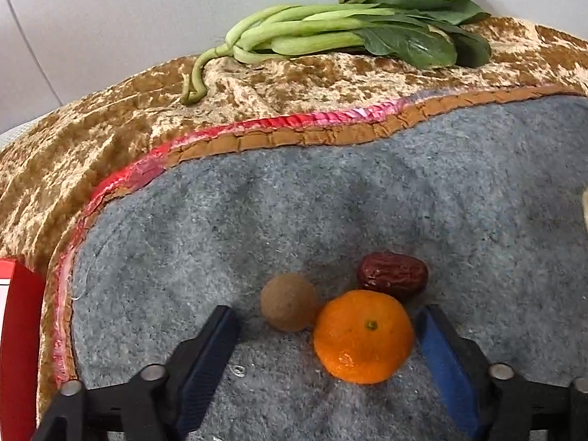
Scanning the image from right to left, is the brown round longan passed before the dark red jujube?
no
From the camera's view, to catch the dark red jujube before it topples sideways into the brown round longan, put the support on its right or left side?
left
